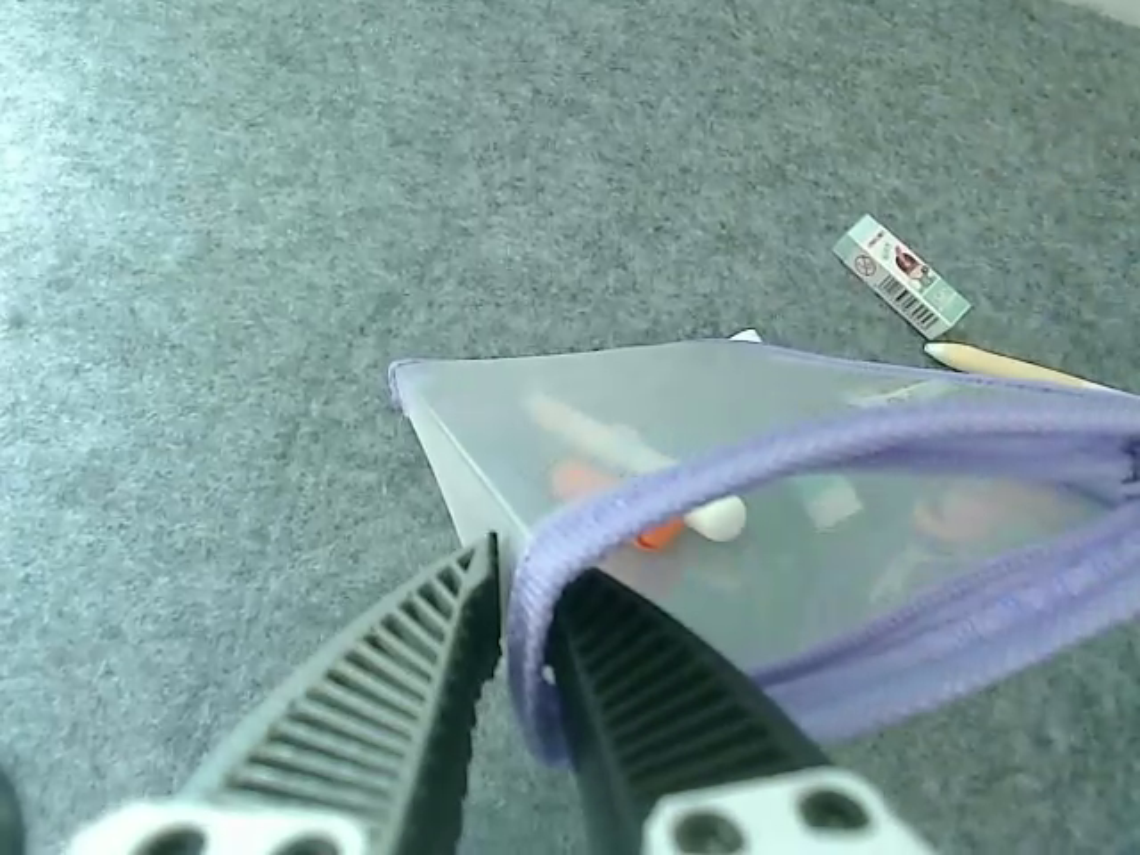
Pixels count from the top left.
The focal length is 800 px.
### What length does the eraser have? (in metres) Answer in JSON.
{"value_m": 0.062}

